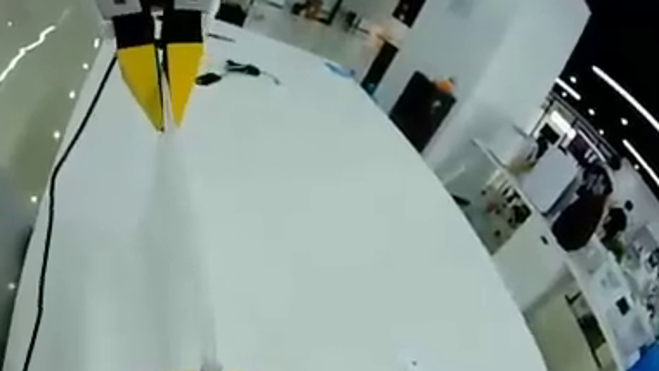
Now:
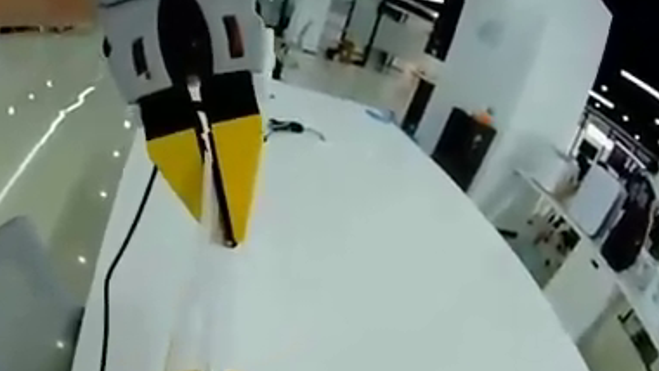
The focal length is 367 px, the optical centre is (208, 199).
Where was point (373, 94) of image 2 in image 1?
[336, 51]
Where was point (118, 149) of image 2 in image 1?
[73, 89]
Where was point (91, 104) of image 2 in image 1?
[50, 43]
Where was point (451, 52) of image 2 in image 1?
[419, 19]
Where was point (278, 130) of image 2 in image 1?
[235, 71]
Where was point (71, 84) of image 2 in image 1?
[33, 23]
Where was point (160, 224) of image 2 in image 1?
[111, 152]
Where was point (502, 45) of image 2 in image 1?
[472, 20]
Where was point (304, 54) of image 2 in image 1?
[270, 6]
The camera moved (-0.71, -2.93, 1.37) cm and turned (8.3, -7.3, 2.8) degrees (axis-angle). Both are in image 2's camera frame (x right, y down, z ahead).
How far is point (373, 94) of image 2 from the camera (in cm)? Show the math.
Match in image 1: (336, 51)
Lens distortion: too large to triangulate
Depth by eye ~ 479.1 cm
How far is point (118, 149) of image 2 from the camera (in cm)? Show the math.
Match in image 1: (73, 89)
Lens distortion: too large to triangulate
Depth by eye ~ 285.9 cm
